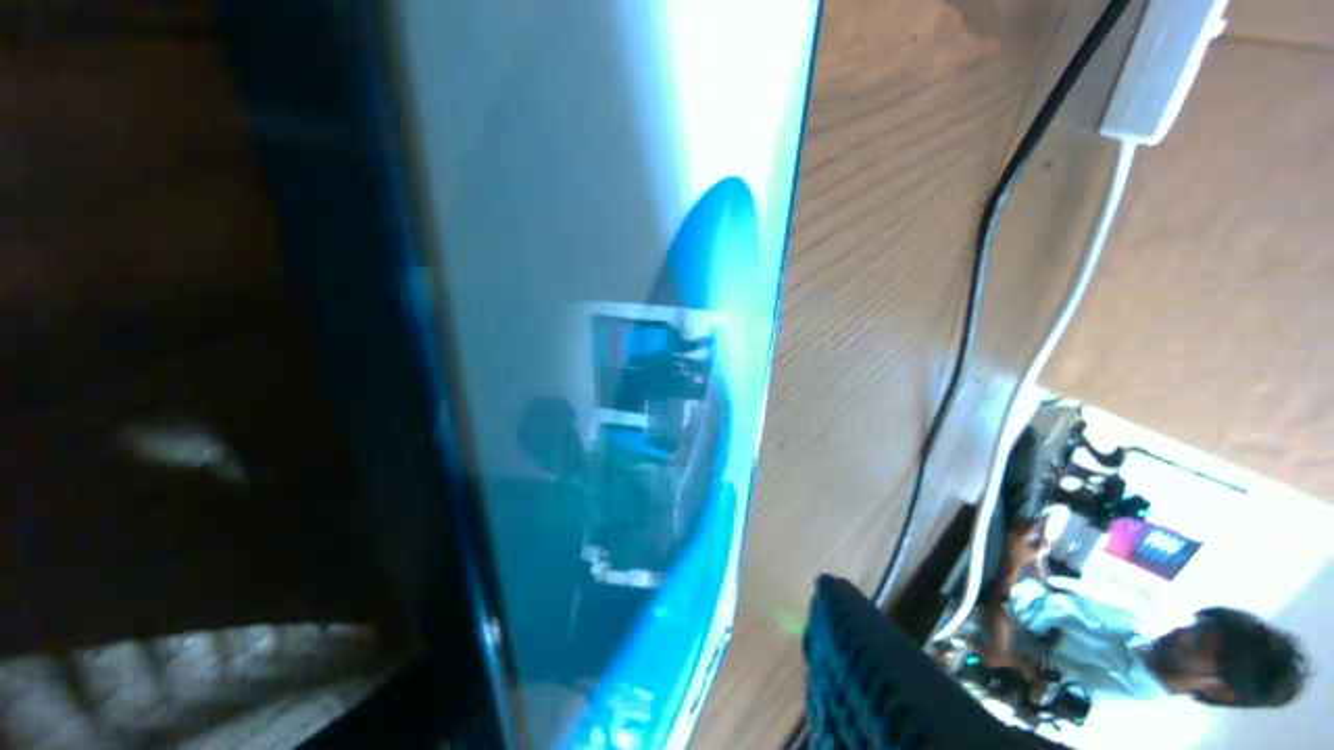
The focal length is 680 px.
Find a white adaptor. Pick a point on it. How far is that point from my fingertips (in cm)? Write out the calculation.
Where the fingertips would meet: at (665, 616), depth ≈ 9.5 cm
White adaptor: at (1170, 38), depth ≈ 29.7 cm
Forward = object depth - fingertip depth = 29.7 - 9.5 = 20.2 cm
Right of the fingertips ≈ 22.2 cm
Down from the fingertips ≈ -18.4 cm
Distance = √(forward² + right² + down²) = √(20.2² + 22.2² + (-18.4)²) = 35.2 cm
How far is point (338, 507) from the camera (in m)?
0.065
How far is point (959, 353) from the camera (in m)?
0.277
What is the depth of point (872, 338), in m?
0.177
